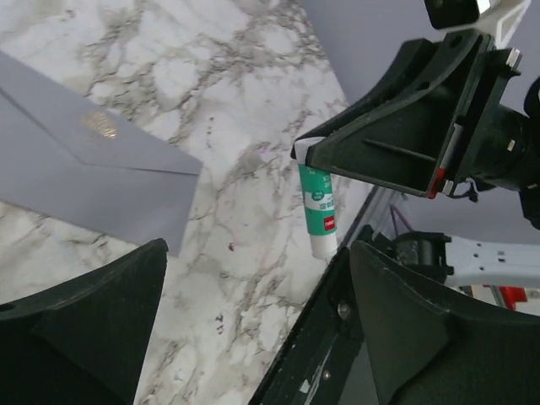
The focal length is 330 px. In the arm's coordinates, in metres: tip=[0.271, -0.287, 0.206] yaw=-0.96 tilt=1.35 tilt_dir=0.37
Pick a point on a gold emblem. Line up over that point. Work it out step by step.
Gold emblem: pixel (96, 121)
Going straight down, the gripper lands at: (101, 287)
Error right in the image ~ -0.033 m
Error up in the image ~ 0.143 m
Image right, in the arm's axes = (cos(yaw), sin(yaw)) = (cos(-0.96), sin(-0.96)) = (0.574, -0.819)
Image up, in the arm's axes = (-sin(yaw), cos(yaw)) = (0.819, 0.574)
Move = error right * image right + error up * image up = -0.033 * (0.574, -0.819) + 0.143 * (0.819, 0.574) = (0.098, 0.109) m
New position = tip + move = (0.271, -0.287) + (0.098, 0.109) = (0.369, -0.178) m
Length of the move = sqrt(0.098**2 + 0.109**2) = 0.147 m
Lined up already (within 0.02 m)? 0.147 >= 0.02, so no
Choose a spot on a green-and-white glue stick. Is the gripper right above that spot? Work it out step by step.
Green-and-white glue stick: pixel (315, 181)
Going straight down, the gripper lands at: (101, 287)
Error right in the image ~ 0.050 m
Error up in the image ~ 0.050 m
Image right, in the arm's axes = (cos(yaw), sin(yaw)) = (cos(-0.96), sin(-0.96)) = (0.574, -0.819)
Image up, in the arm's axes = (-sin(yaw), cos(yaw)) = (0.819, 0.574)
Move = error right * image right + error up * image up = 0.050 * (0.574, -0.819) + 0.050 * (0.819, 0.574) = (0.070, -0.012) m
New position = tip + move = (0.271, -0.287) + (0.070, -0.012) = (0.341, -0.299) m
Length of the move = sqrt(0.070**2 + (-0.012)**2) = 0.071 m
Lined up (within 0.02 m)? 0.071 >= 0.02, so no
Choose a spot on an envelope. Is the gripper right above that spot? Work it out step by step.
Envelope: pixel (78, 164)
Going straight down, the gripper lands at: (101, 287)
Error right in the image ~ -0.039 m
Error up in the image ~ 0.098 m
Image right, in the arm's axes = (cos(yaw), sin(yaw)) = (cos(-0.96), sin(-0.96)) = (0.574, -0.819)
Image up, in the arm's axes = (-sin(yaw), cos(yaw)) = (0.819, 0.574)
Move = error right * image right + error up * image up = -0.039 * (0.574, -0.819) + 0.098 * (0.819, 0.574) = (0.058, 0.088) m
New position = tip + move = (0.271, -0.287) + (0.058, 0.088) = (0.329, -0.199) m
Length of the move = sqrt(0.058**2 + 0.088**2) = 0.105 m
Lined up (within 0.02 m)? 0.105 >= 0.02, so no
